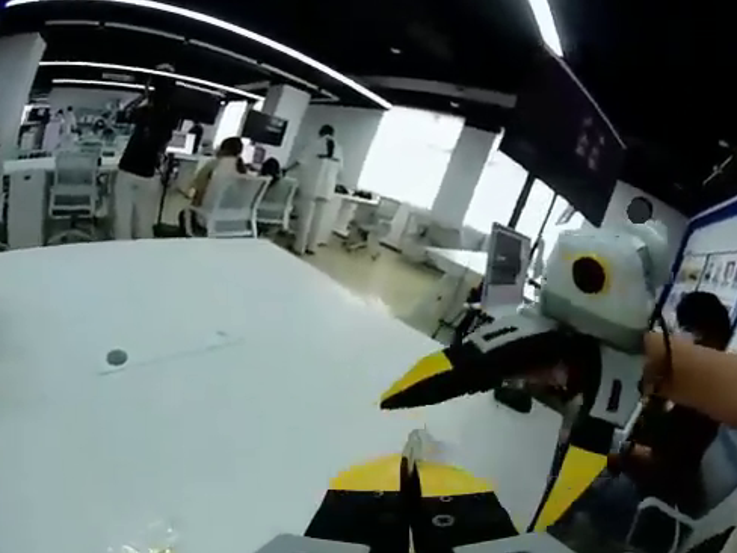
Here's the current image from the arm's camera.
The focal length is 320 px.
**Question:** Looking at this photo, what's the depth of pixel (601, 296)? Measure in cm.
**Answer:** 14.7 centimetres

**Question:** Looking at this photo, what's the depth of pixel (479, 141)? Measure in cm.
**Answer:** 465.5 centimetres

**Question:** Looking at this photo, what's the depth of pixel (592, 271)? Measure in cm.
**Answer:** 14.8 centimetres

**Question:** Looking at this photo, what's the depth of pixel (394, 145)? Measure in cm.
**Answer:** 542.8 centimetres

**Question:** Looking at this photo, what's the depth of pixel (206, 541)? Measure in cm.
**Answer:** 20.2 centimetres

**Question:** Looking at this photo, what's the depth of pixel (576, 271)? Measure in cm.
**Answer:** 15.8 centimetres

